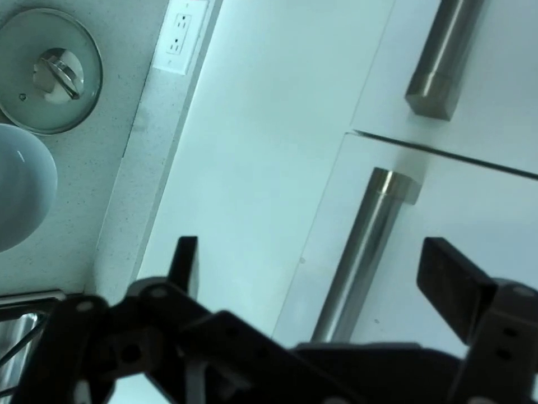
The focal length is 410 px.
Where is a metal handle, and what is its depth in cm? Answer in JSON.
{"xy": [434, 88], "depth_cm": 16.8}
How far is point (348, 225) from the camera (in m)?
0.230
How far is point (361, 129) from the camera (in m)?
0.214
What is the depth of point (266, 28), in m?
0.618
